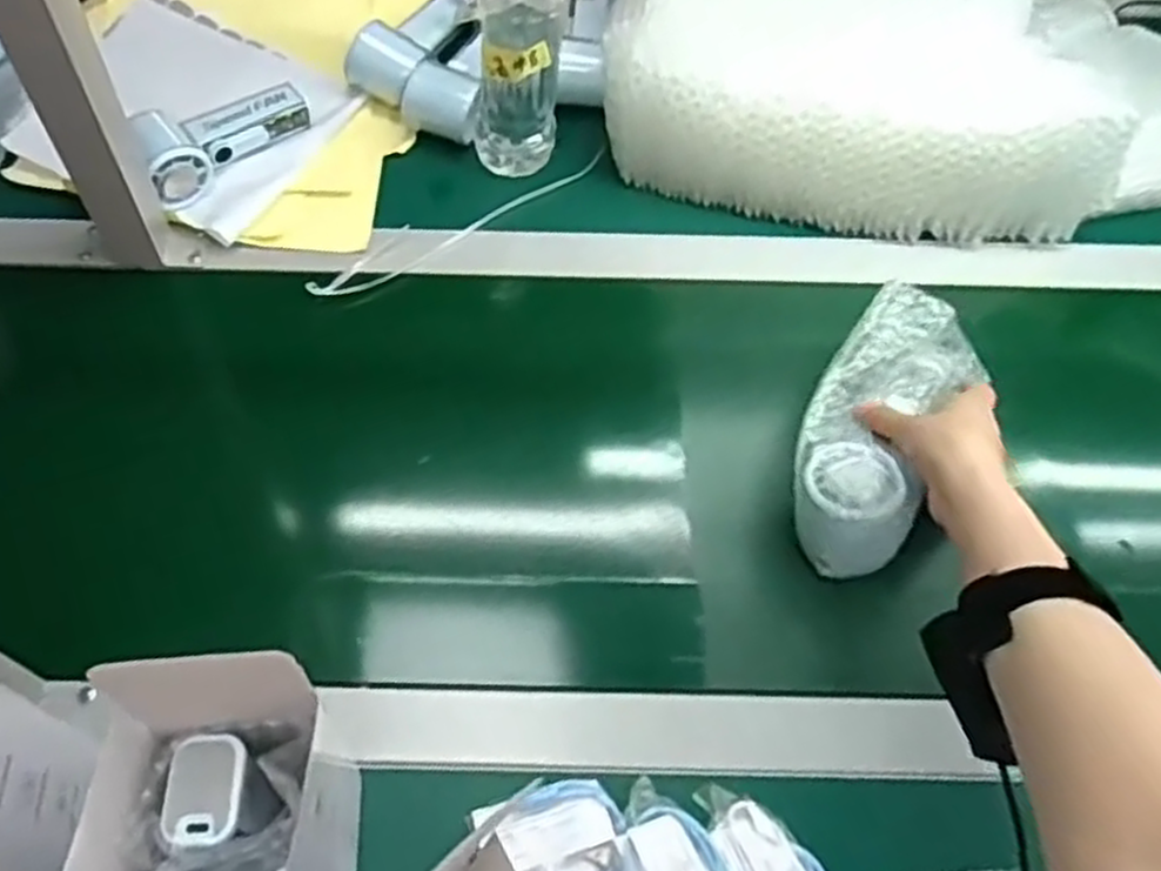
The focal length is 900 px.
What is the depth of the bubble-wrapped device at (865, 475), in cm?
58.4
